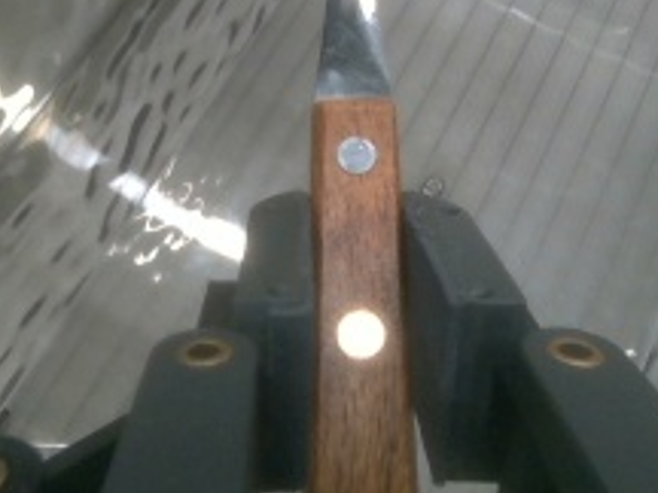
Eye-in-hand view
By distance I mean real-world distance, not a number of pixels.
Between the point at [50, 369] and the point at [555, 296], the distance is 0.146 m.
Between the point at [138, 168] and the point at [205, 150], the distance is 0.022 m.
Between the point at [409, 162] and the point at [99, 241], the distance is 0.096 m.
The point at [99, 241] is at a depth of 0.188 m.
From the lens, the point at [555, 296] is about 0.199 m away.
